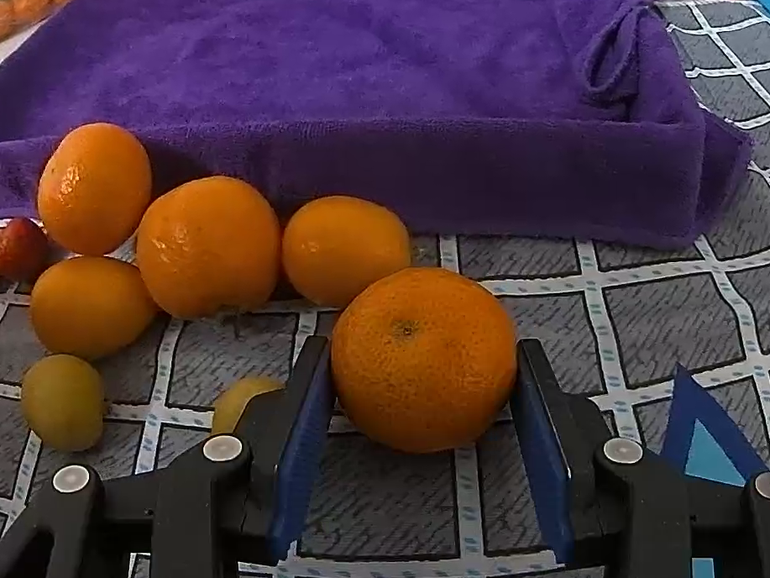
Question: How does the large orange seen at <424, 347> compare with the purple towel seen at <485, 78> in distance from the camera? Answer closer or farther. Format: JSON
Answer: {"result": "closer"}

Question: Does the large orange seen at <424, 347> have a width above 2 centimeters? Format: JSON
Answer: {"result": true}

Question: Toward the purple towel seen at <485, 78> in the image: is the large orange seen at <424, 347> moved up or down? Format: JSON
Answer: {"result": "up"}

